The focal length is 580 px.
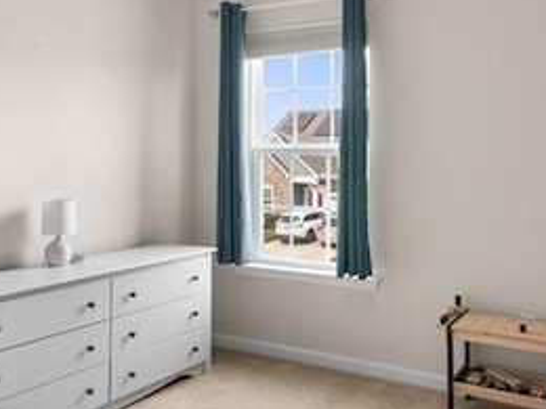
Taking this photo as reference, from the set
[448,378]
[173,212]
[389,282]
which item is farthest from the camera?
[173,212]

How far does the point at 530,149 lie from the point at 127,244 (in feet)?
8.56

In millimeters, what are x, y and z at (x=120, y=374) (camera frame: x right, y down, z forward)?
(-794, 897, 3294)

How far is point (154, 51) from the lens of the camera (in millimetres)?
4031

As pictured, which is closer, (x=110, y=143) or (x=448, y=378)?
(x=448, y=378)

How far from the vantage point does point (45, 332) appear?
2942 mm

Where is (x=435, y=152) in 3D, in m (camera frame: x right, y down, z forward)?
(0.97, -0.32, 3.33)

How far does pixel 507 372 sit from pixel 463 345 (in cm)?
29

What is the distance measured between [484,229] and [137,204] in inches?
89.1

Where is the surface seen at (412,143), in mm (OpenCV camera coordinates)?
(851, -373, 3402)

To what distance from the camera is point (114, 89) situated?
3822 millimetres

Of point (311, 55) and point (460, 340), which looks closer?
point (460, 340)

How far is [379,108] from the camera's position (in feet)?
11.5

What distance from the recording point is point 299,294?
3937 millimetres

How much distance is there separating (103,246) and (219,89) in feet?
4.21

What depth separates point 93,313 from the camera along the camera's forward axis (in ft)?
10.4

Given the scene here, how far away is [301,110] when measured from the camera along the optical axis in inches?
155

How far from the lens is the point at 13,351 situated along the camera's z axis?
111 inches

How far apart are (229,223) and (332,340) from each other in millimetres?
1046

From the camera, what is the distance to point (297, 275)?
3903 mm

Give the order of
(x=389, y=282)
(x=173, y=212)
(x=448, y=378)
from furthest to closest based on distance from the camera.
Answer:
(x=173, y=212), (x=389, y=282), (x=448, y=378)

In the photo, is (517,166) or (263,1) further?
(263,1)

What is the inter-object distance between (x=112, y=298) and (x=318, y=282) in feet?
4.21
